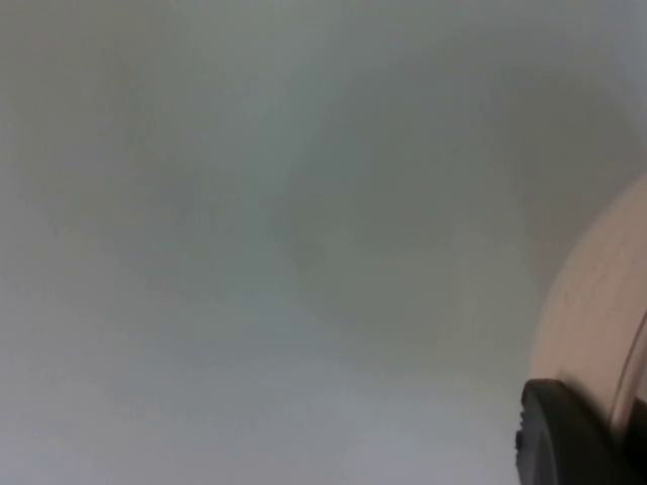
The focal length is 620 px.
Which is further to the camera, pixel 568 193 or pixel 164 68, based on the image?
pixel 568 193

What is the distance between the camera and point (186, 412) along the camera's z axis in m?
0.22

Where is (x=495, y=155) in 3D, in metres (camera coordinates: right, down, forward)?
(0.061, -0.036, 0.224)

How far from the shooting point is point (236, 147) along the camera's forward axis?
21.2cm

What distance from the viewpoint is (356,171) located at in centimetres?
21.8

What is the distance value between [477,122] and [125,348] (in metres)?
0.14

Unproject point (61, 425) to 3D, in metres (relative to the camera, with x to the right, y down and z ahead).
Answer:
(-0.090, 0.058, 0.210)

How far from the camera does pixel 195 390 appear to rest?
217 millimetres

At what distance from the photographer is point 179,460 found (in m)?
0.22

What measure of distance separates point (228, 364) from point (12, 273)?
77 millimetres

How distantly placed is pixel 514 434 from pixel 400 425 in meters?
0.04

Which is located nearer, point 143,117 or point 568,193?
point 143,117

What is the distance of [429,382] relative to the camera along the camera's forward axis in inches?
9.09

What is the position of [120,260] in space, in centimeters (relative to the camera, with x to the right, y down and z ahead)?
(-6.9, 0.2, 20.9)

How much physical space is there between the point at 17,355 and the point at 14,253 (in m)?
0.03

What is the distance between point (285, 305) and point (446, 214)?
66 millimetres

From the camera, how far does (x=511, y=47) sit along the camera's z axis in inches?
8.87

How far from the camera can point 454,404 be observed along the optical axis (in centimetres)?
23.3

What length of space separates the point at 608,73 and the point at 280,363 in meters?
0.16

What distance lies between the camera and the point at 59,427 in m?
0.21

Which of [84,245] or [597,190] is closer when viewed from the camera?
[84,245]
